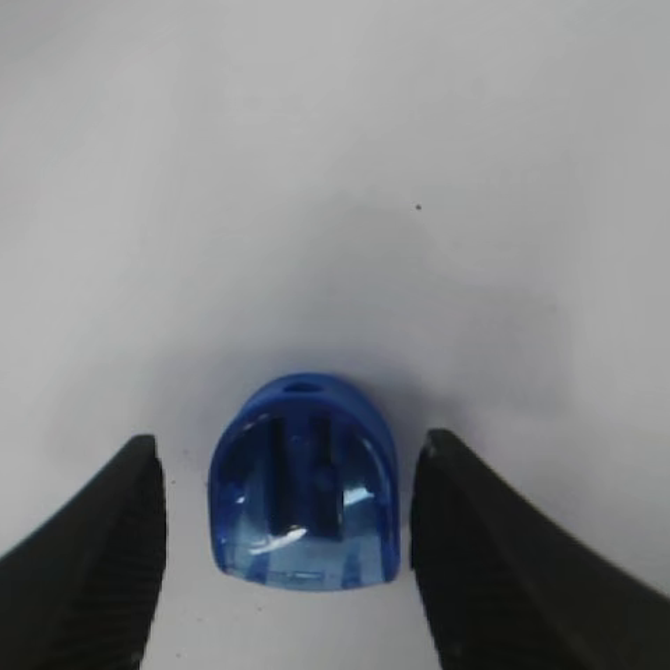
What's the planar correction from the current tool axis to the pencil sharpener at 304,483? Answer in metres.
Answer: Right: 0.004 m, then down: 0.011 m
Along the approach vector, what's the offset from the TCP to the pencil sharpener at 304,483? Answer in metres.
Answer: 0.005 m
